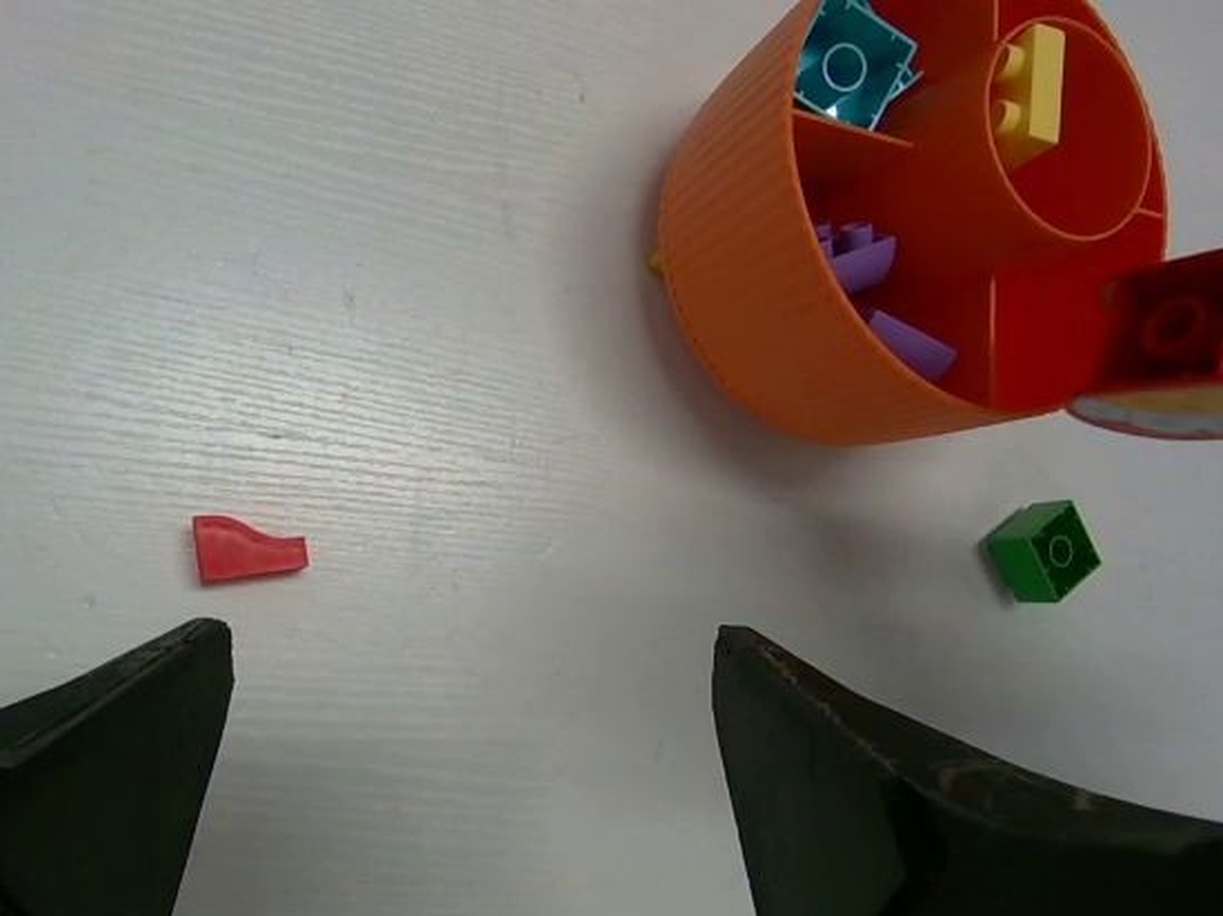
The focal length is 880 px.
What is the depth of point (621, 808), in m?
0.309
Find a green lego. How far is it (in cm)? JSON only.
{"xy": [1041, 550], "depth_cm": 35.8}
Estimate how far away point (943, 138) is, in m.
0.236
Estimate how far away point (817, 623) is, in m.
0.341
